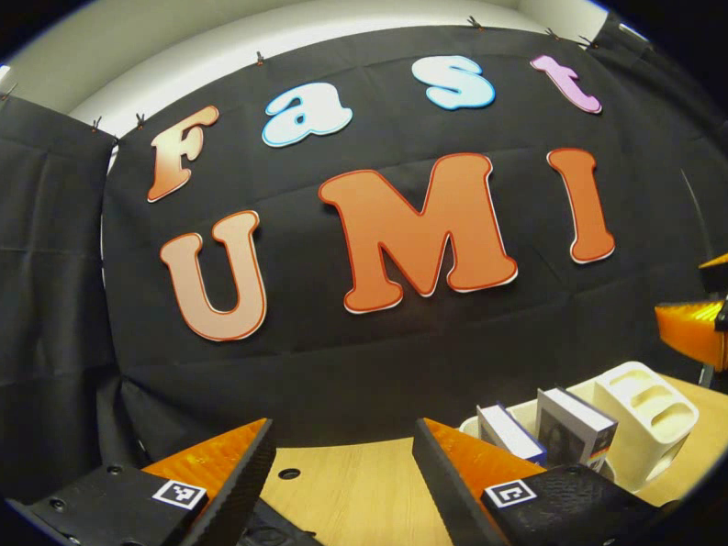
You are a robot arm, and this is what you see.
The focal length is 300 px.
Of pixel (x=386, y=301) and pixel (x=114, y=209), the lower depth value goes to pixel (x=386, y=301).
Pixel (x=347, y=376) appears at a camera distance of 63.3 cm.
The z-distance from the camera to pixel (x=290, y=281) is 63.6 cm.
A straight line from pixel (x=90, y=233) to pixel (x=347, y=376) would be 102.9 cm long.
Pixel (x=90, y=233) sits 68.9 cm from the camera.
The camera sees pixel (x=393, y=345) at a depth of 62.1 cm.
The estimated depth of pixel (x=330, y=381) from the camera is 63.6 cm.
